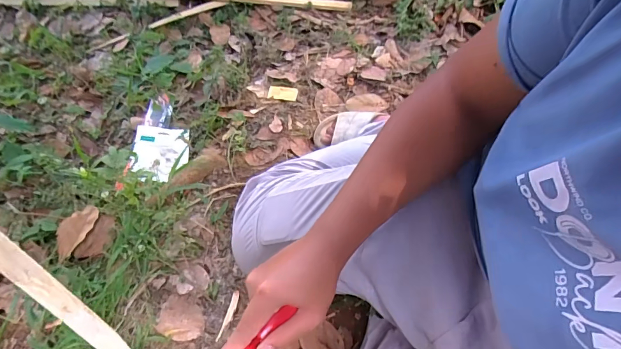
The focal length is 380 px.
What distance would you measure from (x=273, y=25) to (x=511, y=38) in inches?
46.31

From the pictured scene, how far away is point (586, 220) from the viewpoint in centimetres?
24.7

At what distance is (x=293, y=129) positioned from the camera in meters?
1.010

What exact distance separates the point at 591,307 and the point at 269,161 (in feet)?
2.547

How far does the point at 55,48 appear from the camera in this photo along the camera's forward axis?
133.1cm

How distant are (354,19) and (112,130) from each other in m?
0.857

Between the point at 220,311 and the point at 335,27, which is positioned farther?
the point at 335,27

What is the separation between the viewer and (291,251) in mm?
418

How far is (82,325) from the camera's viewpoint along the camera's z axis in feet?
1.488

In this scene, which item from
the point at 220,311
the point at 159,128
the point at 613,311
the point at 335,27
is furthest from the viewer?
the point at 335,27

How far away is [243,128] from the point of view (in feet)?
3.341

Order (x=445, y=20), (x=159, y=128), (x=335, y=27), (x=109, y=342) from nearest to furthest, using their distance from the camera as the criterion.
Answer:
(x=109, y=342) → (x=159, y=128) → (x=445, y=20) → (x=335, y=27)

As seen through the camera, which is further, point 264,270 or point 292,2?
point 292,2

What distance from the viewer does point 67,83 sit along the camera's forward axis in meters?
1.259

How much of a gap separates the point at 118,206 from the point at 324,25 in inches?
35.08

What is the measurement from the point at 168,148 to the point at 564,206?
3.061ft

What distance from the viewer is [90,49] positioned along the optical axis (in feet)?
4.635

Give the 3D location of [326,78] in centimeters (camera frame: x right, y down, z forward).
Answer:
(4.6, -27.4, 107.3)

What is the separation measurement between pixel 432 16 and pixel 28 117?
4.074 ft

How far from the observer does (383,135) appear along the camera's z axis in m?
0.417

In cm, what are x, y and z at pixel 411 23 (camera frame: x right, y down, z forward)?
(28.4, -42.4, 106.7)

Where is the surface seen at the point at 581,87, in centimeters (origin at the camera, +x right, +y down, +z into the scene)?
(17.6, -5.6, 24.6)

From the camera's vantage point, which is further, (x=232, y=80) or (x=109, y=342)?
(x=232, y=80)
